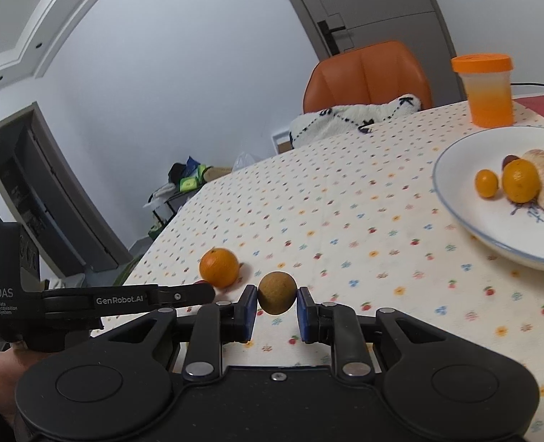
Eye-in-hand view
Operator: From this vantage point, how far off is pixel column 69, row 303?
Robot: 0.123 metres.
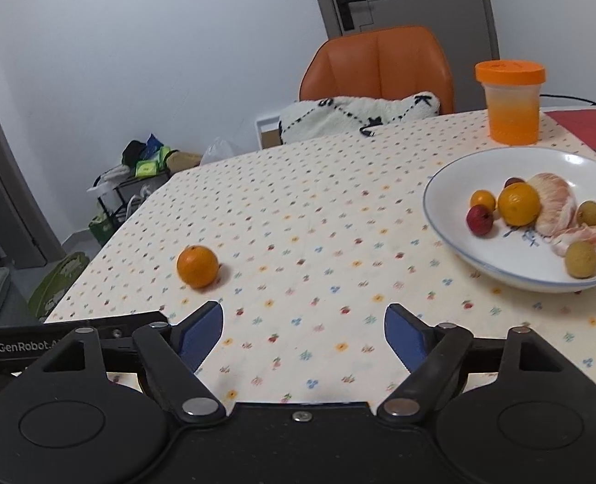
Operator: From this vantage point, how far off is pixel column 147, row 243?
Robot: 0.433 metres.
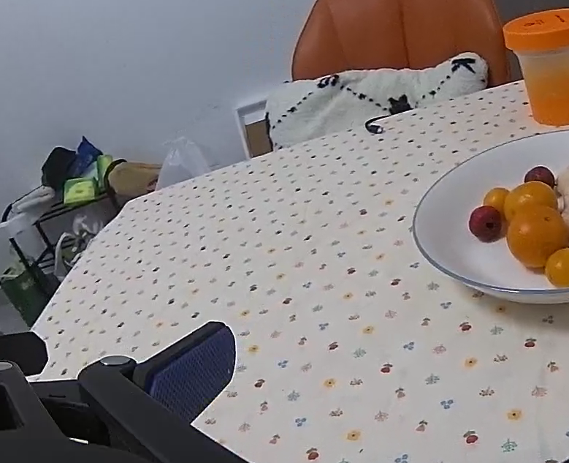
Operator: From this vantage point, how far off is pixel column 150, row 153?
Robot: 2.108 metres.
